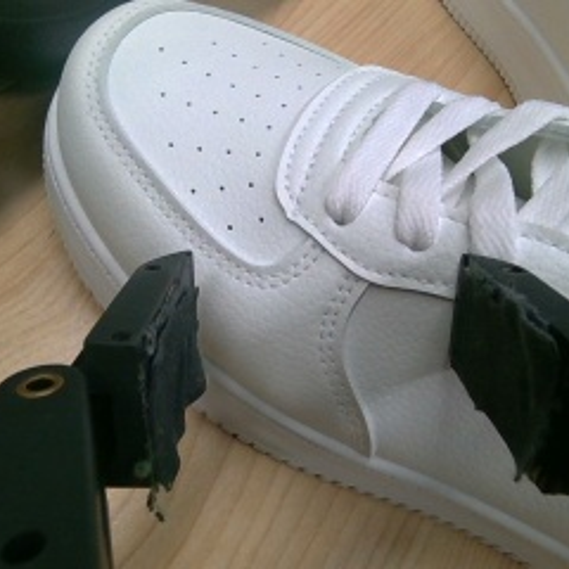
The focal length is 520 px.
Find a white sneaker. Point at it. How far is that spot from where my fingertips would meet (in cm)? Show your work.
Where the fingertips would meet: at (321, 293), depth: about 11.2 cm
White sneaker: at (243, 150), depth: about 12.2 cm
Forward = object depth - fingertip depth = 12.2 - 11.2 = 1.0 cm
Right of the fingertips: about -1.8 cm
Down from the fingertips: about -3.4 cm
Distance = sqrt(forward^2 + right^2 + down^2) = sqrt(1.0^2 + (-1.8)^2 + (-3.4)^2) = 4.0 cm
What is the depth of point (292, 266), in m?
0.114
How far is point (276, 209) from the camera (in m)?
0.117
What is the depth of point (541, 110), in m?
0.111
